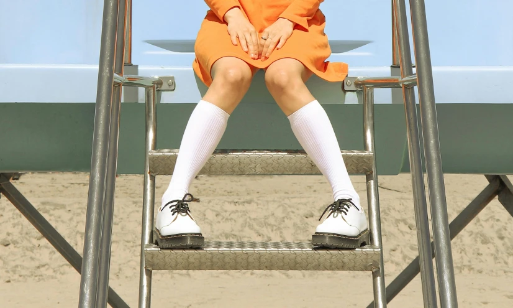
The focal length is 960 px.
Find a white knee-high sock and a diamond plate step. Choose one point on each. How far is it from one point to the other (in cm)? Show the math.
White knee-high sock: pixel (195, 147), depth ~ 283.8 cm
Diamond plate step: pixel (261, 258), depth ~ 267.3 cm
Gap across the image ~ 36.6 cm
Depth gap = 283.8 - 267.3 = 16.5 cm
Straight-line distance = sqrt(gap across the image**2 + depth gap**2) = sqrt(36.6**2 + 16.5**2) = 40.1 cm
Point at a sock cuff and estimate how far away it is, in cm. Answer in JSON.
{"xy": [305, 111], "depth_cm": 286.1}
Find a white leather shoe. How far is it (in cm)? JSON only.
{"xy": [342, 226], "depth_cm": 269.1}
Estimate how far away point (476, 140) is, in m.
3.367
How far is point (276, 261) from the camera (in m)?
2.676
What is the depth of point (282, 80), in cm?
285.4
